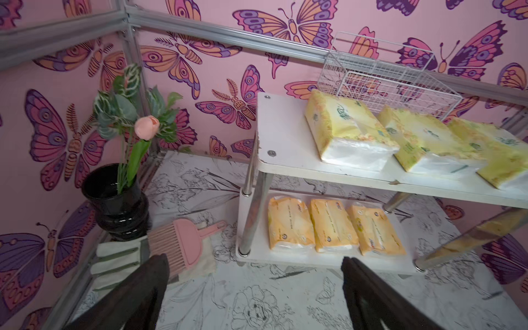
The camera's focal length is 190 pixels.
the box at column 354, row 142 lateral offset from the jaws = Right by 12.2 cm
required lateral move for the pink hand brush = Left
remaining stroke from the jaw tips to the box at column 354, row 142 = 15.1 cm
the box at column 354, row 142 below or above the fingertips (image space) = Above
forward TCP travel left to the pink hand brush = 27.3 cm
